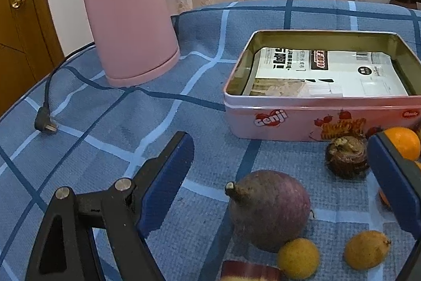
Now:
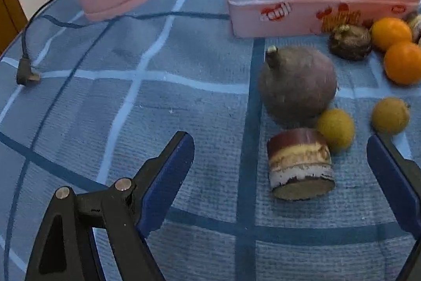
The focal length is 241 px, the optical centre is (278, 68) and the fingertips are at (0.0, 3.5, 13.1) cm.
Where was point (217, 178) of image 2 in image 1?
[179, 277]
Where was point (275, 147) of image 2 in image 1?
[226, 270]
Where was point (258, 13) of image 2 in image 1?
[253, 118]
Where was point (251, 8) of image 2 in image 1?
[246, 112]
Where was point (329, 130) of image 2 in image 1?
[286, 263]
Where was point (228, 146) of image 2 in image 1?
[195, 251]
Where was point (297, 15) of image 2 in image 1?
[294, 121]
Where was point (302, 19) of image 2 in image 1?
[300, 126]
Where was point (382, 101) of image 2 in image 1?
[360, 234]
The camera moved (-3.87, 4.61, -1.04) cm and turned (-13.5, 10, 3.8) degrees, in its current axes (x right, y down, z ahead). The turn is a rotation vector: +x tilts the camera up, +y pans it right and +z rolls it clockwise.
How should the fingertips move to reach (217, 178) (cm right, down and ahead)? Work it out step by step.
In image 1: (179, 277)
Lens distortion: too large to triangulate
Depth by eye ≈ 12.9 cm
Right of the camera ≈ -3.6 cm
Down from the camera ≈ 6.5 cm
Offset = (right, down, depth) − fingertips = (-3.6, 6.5, 12.9) − (0.0, 3.5, 13.1) = (-3.6, 3.0, -0.2) cm
Between the fingers? no
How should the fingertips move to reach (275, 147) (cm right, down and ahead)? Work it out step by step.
In image 1: (226, 270)
Lens distortion: too large to triangulate
Depth by eye ≈ 11.9 cm
Right of the camera ≈ -0.2 cm
Down from the camera ≈ 4.1 cm
Offset = (right, down, depth) − fingertips = (-0.2, 4.1, 11.9) − (0.0, 3.5, 13.1) = (-0.2, 0.6, -1.2) cm
Between the fingers? yes
